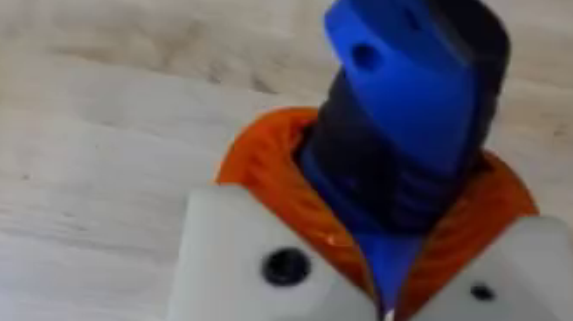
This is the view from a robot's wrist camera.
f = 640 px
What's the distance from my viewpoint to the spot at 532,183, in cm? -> 47.2 centimeters
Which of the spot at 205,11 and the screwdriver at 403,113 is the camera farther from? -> the spot at 205,11
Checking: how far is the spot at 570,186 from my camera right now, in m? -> 0.470 meters
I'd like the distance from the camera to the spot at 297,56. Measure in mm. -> 490 millimeters
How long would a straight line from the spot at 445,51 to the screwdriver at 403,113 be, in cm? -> 1.8 centimeters
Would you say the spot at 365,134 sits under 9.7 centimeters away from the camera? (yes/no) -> no
